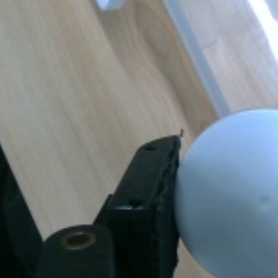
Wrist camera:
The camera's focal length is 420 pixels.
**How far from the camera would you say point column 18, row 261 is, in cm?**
38.6 cm

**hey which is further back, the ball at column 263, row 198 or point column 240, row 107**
point column 240, row 107

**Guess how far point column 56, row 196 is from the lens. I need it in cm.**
30.0 cm

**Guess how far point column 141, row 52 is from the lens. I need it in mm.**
295 mm

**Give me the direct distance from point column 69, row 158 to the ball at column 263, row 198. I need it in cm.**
23.0 cm

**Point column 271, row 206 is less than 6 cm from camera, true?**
no

